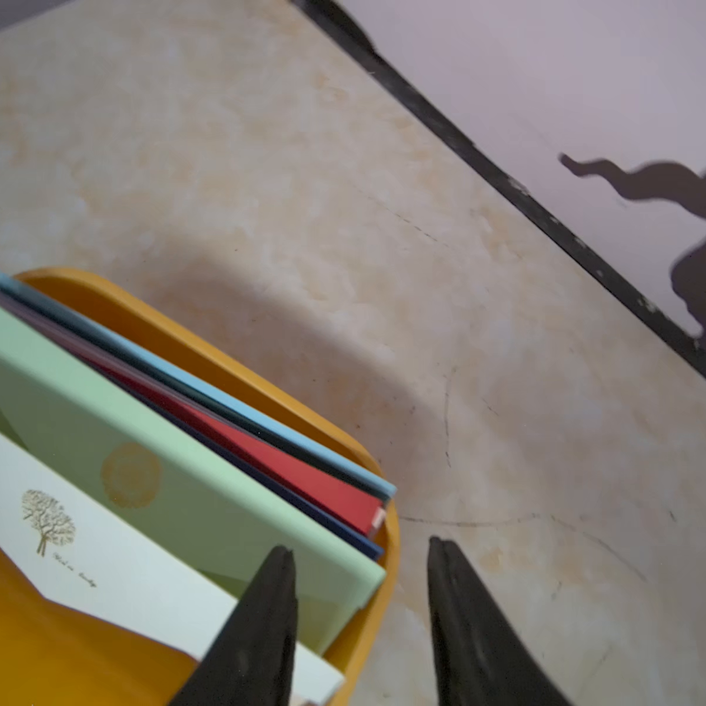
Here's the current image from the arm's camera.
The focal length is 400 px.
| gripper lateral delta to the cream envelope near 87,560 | Left: 0.102 m. |
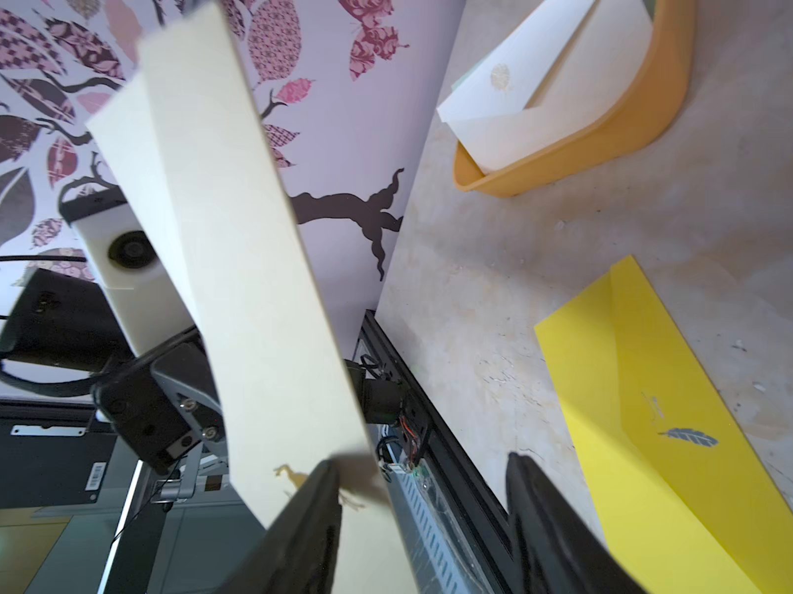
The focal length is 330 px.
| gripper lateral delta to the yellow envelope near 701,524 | Right: 0.162 m. |
